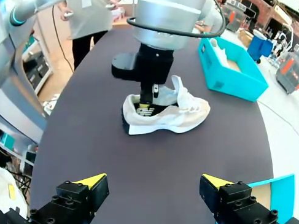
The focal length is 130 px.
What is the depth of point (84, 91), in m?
0.460
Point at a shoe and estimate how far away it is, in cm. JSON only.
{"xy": [186, 115], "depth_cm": 37.2}
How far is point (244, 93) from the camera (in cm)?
49.5
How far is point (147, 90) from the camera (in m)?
0.254
